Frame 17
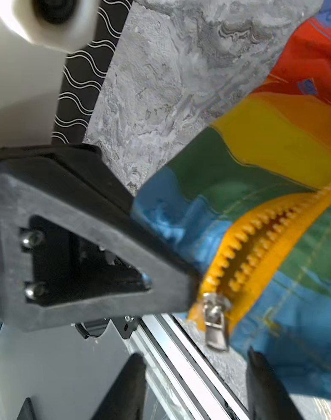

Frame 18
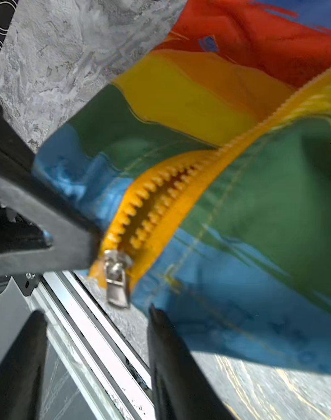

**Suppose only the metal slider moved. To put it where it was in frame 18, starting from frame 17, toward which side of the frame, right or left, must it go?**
Left.

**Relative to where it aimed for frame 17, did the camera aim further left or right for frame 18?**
Right.

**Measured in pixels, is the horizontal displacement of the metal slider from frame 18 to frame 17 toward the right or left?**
Right.

